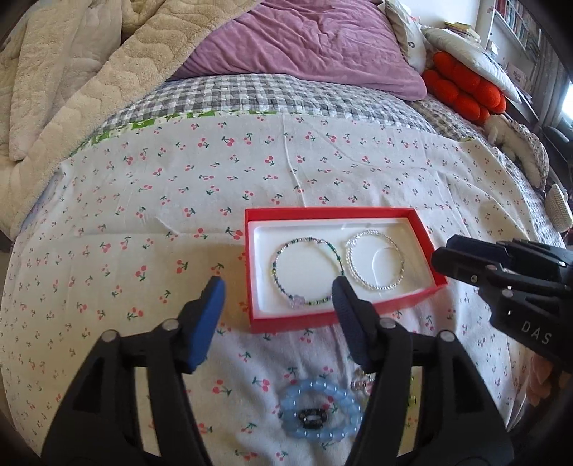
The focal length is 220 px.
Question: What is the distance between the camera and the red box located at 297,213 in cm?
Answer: Around 19.1 cm.

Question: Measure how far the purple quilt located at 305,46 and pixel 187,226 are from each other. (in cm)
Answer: Around 53.8 cm.

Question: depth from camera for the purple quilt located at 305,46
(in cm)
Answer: Around 42.8 cm.

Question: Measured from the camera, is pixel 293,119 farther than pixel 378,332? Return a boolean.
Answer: True

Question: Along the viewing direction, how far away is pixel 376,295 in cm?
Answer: Around 16.7 cm.

